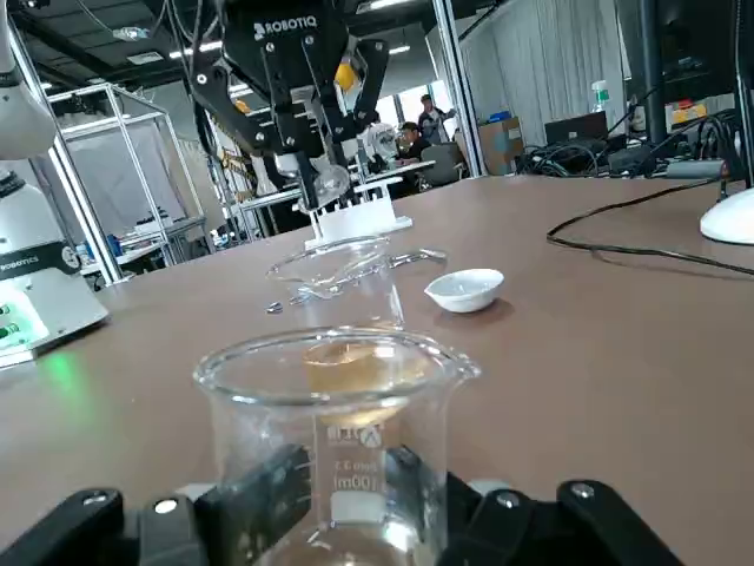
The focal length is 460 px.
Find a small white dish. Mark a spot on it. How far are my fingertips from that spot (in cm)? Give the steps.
Where the fingertips would meet: pixel (353, 445), depth ~ 15.6 cm
Small white dish: pixel (462, 291), depth ~ 40.6 cm
Ahead = object depth - fingertip depth = 40.6 - 15.6 = 25.0 cm
Right of the fingertips ~ 8.3 cm
Down from the fingertips ~ -4.9 cm
Straight-line distance = sqrt(ahead**2 + right**2 + down**2) = sqrt(25.0**2 + 8.3**2 + (-4.9)**2) = 26.8 cm
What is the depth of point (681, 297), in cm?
32.5
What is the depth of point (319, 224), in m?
0.917
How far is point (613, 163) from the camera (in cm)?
92.9
